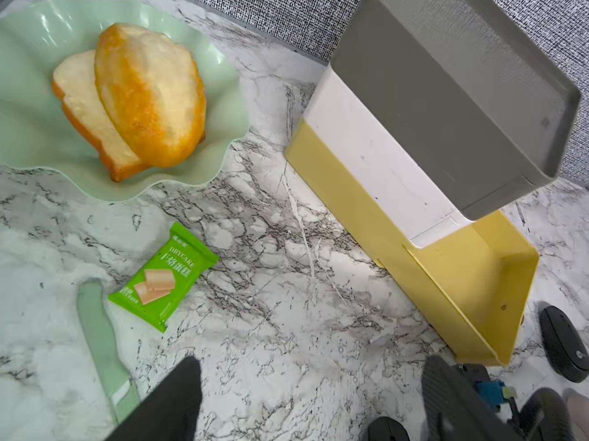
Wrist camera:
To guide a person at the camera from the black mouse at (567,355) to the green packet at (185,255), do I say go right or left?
left

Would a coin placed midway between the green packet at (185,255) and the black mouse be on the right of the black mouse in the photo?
no

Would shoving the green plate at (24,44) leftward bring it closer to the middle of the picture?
no

